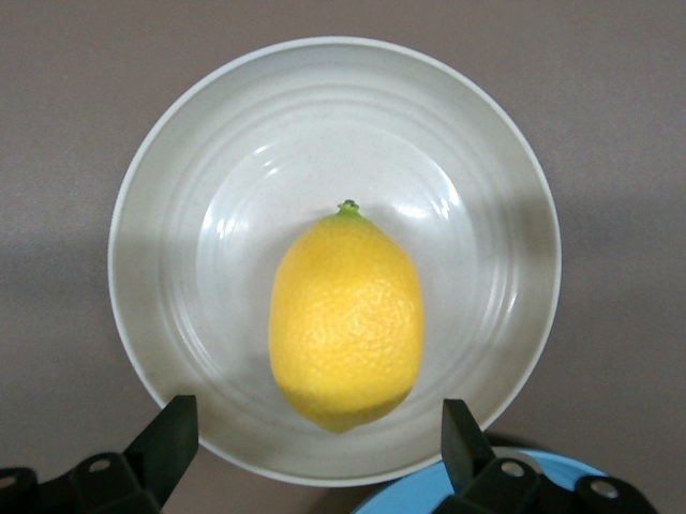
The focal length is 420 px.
Question: Give the pixel coordinates of a lemon.
Answer: (345,320)

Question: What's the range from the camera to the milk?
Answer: not in the image

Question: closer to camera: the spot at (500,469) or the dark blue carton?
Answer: not in this picture

Question: If I'm looking through this camera, how far away is the spot at (66,185)?
Answer: 19.5 cm

